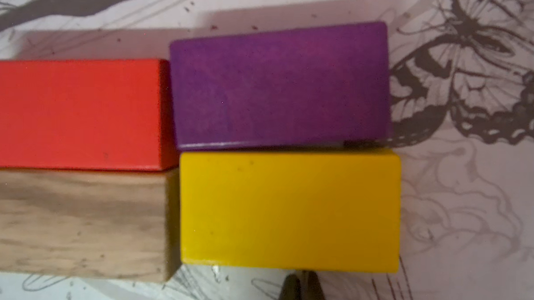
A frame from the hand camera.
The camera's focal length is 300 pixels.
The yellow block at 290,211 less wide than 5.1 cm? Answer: Yes.
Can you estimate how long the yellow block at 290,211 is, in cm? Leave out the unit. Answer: 6.0
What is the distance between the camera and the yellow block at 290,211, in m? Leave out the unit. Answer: 0.081
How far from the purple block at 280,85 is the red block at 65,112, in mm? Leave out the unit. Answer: 62
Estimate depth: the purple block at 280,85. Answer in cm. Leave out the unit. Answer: 8.1
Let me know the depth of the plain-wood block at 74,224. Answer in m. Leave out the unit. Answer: 0.088
